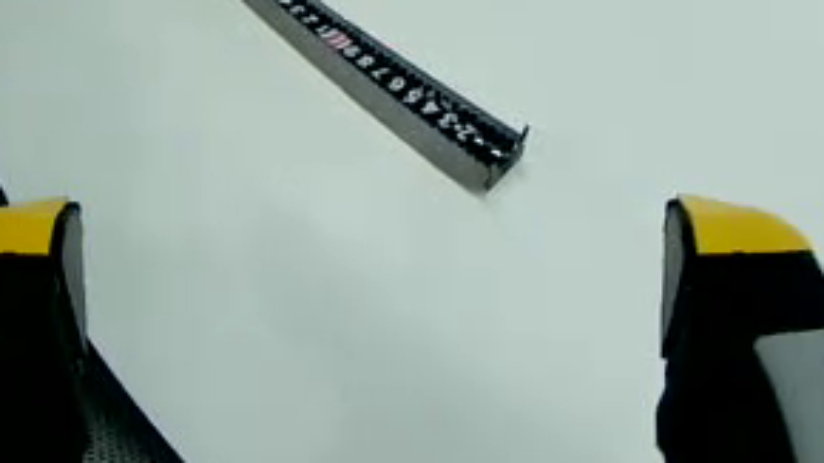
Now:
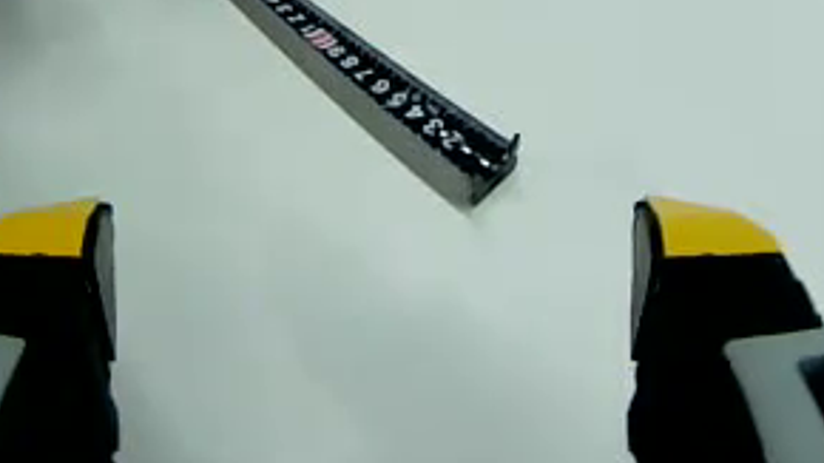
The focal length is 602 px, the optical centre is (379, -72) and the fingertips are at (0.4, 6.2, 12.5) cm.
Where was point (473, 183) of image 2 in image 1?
[488, 171]
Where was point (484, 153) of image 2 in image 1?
[495, 144]
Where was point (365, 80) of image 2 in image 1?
[382, 78]
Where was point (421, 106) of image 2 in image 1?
[436, 102]
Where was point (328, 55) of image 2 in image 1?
[344, 54]
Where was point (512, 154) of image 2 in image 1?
[521, 144]
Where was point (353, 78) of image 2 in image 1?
[371, 76]
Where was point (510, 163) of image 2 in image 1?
[518, 152]
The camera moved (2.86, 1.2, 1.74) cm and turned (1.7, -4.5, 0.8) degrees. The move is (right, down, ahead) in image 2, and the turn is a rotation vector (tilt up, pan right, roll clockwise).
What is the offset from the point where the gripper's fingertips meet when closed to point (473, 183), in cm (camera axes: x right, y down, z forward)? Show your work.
Match in image 1: (488, 171)
Lens distortion: significant, but it mostly cancels in the depth
With the camera's turn undone = (488, 171) rotated by (-1.7, 4.5, -0.8) degrees = (543, 195)
Parallax in x = 543 - 473 = 70 px
Pixels from centre = 543 - 379 = 164 px
Depth = (focal length × move right - pixels from centre × move ahead) / parallax = (602 × 2.86 - 164 × 1.74) / 70 = (1721.72 - 285.36) / 70 = 1436.36 / 70 = 20.5 cm
Right of the camera ≈ 3.5 cm
Down from the camera ≈ 9.4 cm
Offset = (right, down, depth) - fingertips = (3.5, 9.4, 20.5) - (0.4, 6.2, 12.5) = (3.1, 3.2, 8.0) cm
Would the fingertips close on that exact spot? no
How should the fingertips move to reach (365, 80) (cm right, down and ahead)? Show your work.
Match in image 1: (382, 78)
Lens distortion: small
With the camera's turn undone = (382, 78) rotated by (-1.7, 4.5, -0.8) degrees = (432, 97)
Parallax in x = 432 - 365 = 67 px
Pixels from centre = 432 - 379 = 53 px
Depth = (focal length × move right - pixels from centre × move ahead) / parallax = (602 × 2.86 - 53 × 1.74) / 67 = (1721.72 - 92.22) / 67 = 1629.5 / 67 = 24.3 cm
Right of the camera ≈ -0.6 cm
Down from the camera ≈ 6.3 cm
Offset = (right, down, depth) - fingertips = (-0.6, 6.3, 24.3) - (0.4, 6.2, 12.5) = (-1.0, 0.1, 11.8) cm
Would the fingertips close on that exact spot? no
